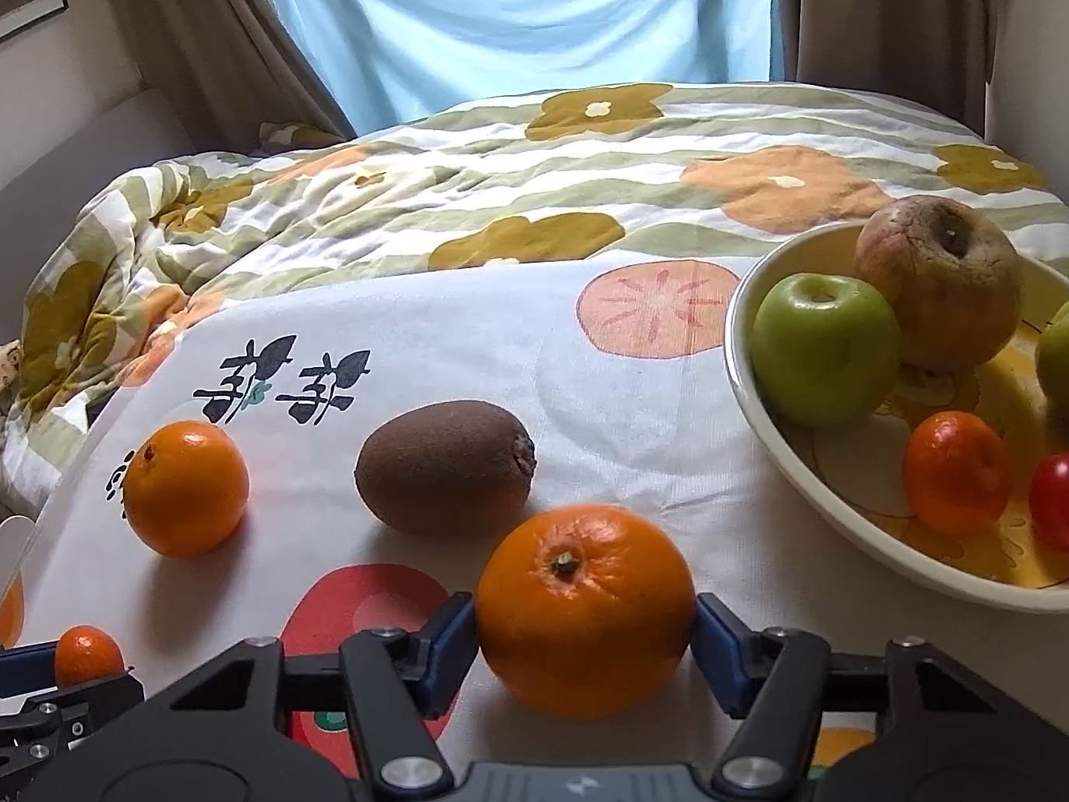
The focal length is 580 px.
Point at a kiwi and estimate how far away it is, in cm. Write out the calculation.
Location: (445, 468)
Edges: (439, 539), (450, 401)
Apparent size = √((450 − 439)² + (539 − 401)²) = 138 px
Real size ≈ 4.7 cm
Depth = focal length × real size ÷ apparent size = 580 × 4.7 ÷ 138 = 19.8 cm
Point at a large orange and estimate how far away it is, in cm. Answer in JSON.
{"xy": [585, 608], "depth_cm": 11.8}
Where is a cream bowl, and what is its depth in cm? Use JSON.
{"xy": [807, 487], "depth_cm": 15.1}
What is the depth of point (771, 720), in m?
0.07
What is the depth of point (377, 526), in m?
0.21
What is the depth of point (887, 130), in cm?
79.9
